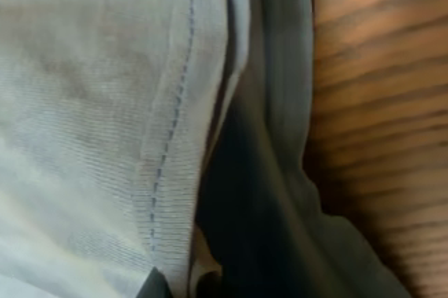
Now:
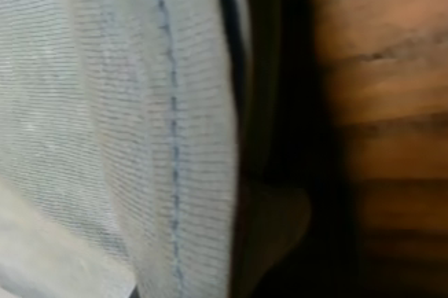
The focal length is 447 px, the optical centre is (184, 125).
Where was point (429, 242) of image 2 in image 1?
[362, 132]
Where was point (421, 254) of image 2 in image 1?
[359, 139]
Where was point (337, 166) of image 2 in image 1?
[321, 104]
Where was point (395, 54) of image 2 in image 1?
[344, 50]
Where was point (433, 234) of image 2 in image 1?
[364, 127]
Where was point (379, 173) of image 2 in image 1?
[340, 103]
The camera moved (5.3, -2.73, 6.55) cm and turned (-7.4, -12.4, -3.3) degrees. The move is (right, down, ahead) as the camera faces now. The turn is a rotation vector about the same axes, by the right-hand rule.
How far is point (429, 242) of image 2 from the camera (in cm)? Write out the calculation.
Same point in image 1: (362, 132)
Lens distortion: small
With the camera's turn undone = (362, 132) rotated by (7.4, 12.4, 3.3) degrees = (489, 86)
Disparity in y = 86 − 242 = -156 px
Pixels from centre = 86 − 125 = -39 px
Depth = (focal length × move down − pixels from centre × move ahead) ÷ disparity = (447 × (-2.73) − (-39) × 6.55) ÷ (-156) = (-1220.31 − (-255.45)) ÷ (-156) = -964.86 ÷ (-156) = 6.2 cm
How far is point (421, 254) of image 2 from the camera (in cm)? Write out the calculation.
Same point in image 1: (359, 139)
Lens distortion: small
With the camera's turn undone = (359, 139) rotated by (7.4, 12.4, 3.3) degrees = (484, 93)
Disparity in y = 93 − 254 = -161 px
Pixels from centre = 93 − 125 = -32 px
Depth = (focal length × move down − pixels from centre × move ahead) ÷ disparity = (447 × (-2.73) − (-32) × 6.55) ÷ (-161) = (-1220.31 − (-209.6)) ÷ (-161) = -1010.71 ÷ (-161) = 6.3 cm
